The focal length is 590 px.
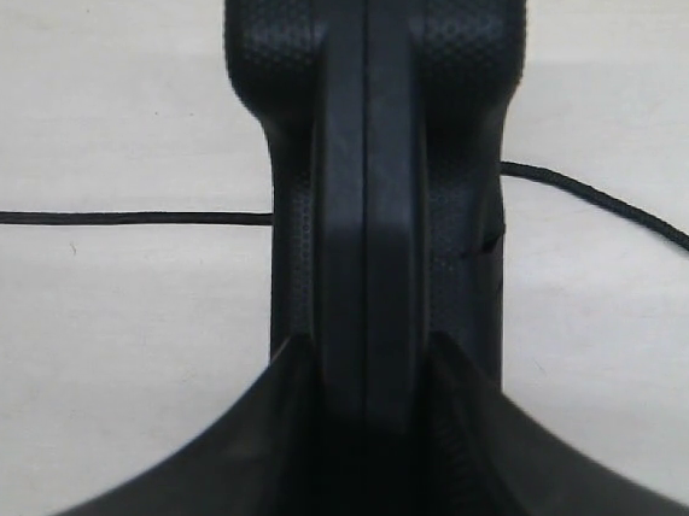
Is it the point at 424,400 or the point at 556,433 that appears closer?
the point at 424,400

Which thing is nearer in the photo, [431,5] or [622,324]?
[431,5]

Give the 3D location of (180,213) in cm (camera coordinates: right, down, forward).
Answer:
(-9.2, -2.5, 33.5)

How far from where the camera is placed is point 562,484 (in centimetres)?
6.6

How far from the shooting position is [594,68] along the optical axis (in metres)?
0.315

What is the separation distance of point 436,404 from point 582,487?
0.116 ft

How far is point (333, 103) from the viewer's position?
0.106m

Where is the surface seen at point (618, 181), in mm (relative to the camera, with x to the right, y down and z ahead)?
(142, -40, 309)

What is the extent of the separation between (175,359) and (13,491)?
0.116 meters

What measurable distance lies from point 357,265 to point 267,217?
9.10 inches

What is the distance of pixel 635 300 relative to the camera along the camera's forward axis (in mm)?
305

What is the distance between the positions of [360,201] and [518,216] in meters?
0.228

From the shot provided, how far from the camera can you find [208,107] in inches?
13.35

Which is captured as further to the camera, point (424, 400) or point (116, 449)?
point (116, 449)

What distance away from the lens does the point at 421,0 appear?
0.107 metres

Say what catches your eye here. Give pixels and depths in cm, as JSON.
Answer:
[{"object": "case", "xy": [368, 154], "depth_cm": 10.5}]

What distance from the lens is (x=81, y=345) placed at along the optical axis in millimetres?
337

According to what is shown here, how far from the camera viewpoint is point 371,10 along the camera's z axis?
108mm
